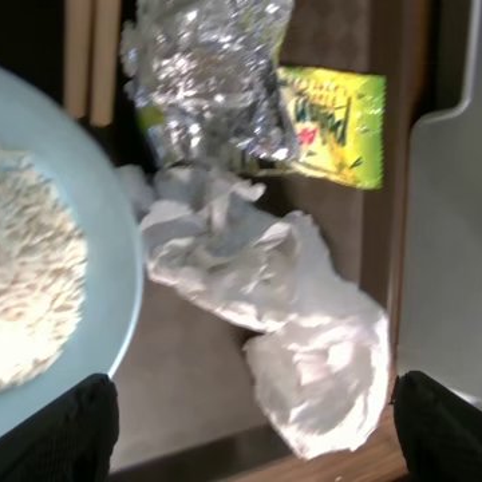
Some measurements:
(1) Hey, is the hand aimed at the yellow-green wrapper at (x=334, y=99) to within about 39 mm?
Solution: No
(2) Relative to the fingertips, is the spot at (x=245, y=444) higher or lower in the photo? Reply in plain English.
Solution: The spot at (x=245, y=444) is lower in the photo.
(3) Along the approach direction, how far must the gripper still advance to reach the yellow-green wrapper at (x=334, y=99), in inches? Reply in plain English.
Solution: The forward distance from the fingertips along the approach axis to the yellow-green wrapper at (x=334, y=99) is 6 in.
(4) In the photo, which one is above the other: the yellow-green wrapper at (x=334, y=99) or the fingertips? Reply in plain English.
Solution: In the photo, the yellow-green wrapper at (x=334, y=99) is above the fingertips.
